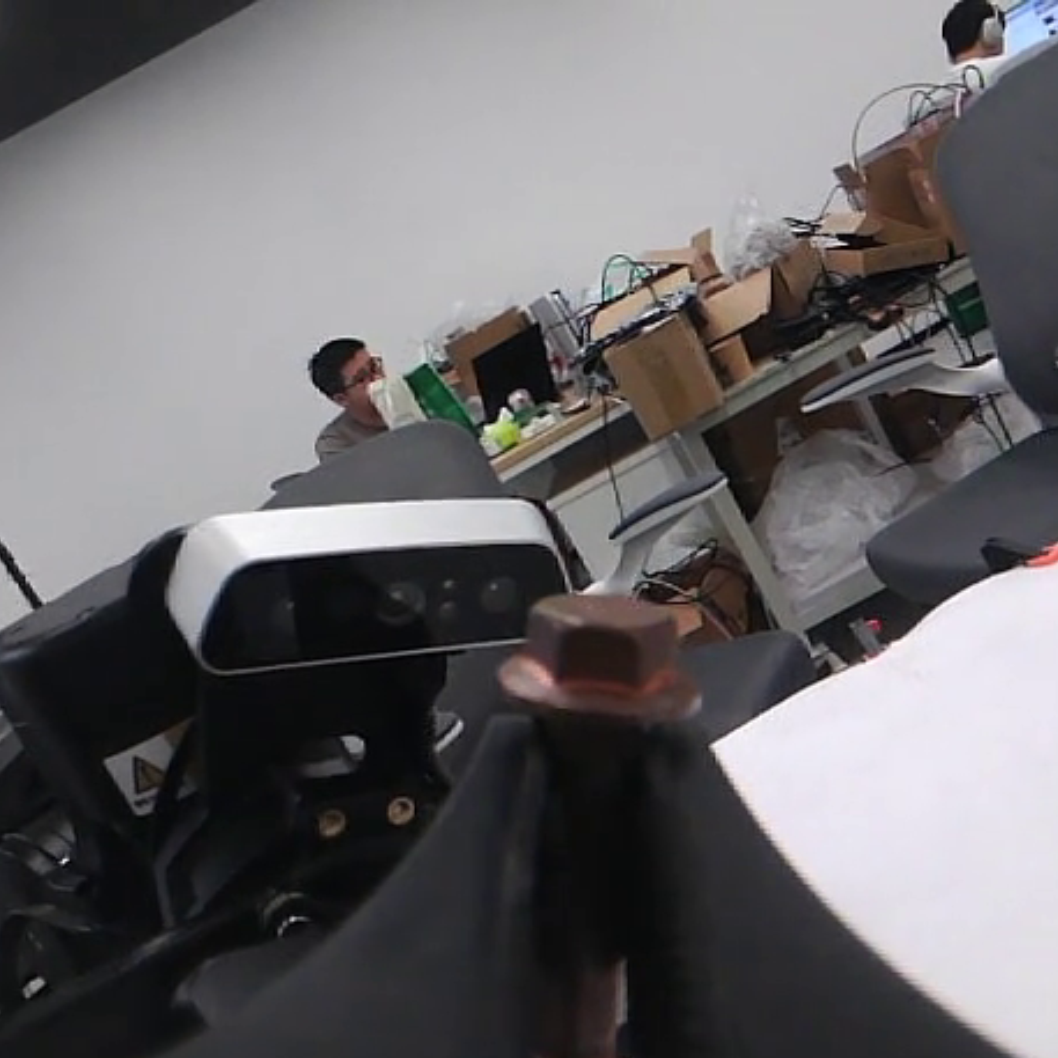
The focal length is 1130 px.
**Before I pick it up, is the cardboard box @ (660,369) wider than 0.3 feet? (Y/N)**
Y.

